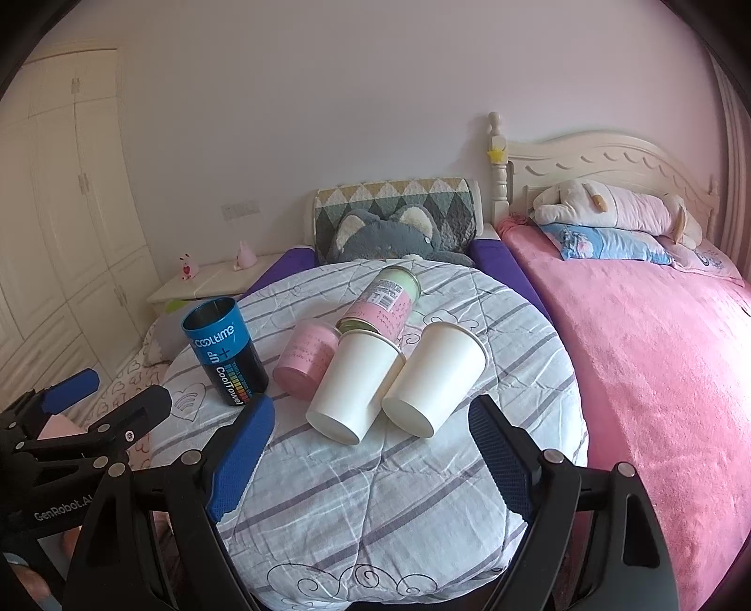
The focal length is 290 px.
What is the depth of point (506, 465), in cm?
7.5
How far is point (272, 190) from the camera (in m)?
1.325
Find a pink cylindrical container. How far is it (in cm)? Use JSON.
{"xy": [305, 357], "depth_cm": 28.3}
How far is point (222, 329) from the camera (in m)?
0.253
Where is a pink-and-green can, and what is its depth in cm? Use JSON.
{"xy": [385, 301], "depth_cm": 33.4}
